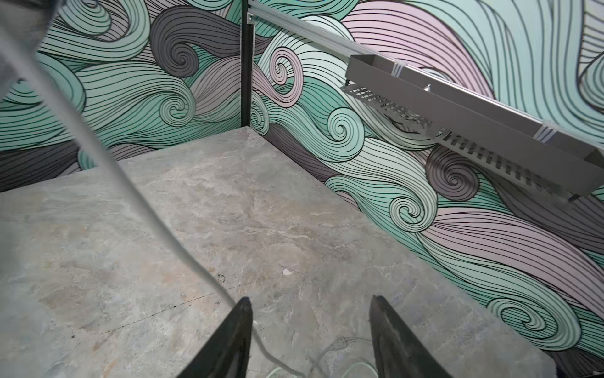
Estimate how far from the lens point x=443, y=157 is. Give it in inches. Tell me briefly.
The distance between the lens and point x=443, y=157 is 19.9 inches.

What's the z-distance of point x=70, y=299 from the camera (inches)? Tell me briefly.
The camera sees point x=70, y=299 at a depth of 14.5 inches.

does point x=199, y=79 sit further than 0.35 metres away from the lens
Yes.

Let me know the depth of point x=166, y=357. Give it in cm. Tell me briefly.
The depth of point x=166, y=357 is 34.0 centimetres.

